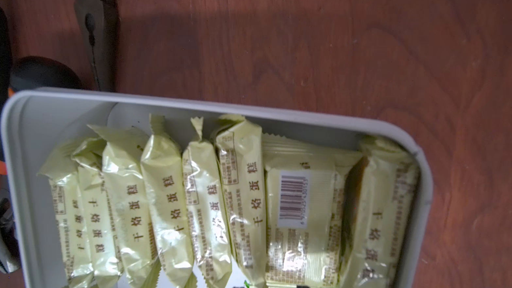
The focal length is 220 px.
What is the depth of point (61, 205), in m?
0.12
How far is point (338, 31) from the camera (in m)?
0.12
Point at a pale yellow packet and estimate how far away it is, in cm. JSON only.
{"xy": [161, 160], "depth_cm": 10.7}
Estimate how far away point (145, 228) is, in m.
0.12
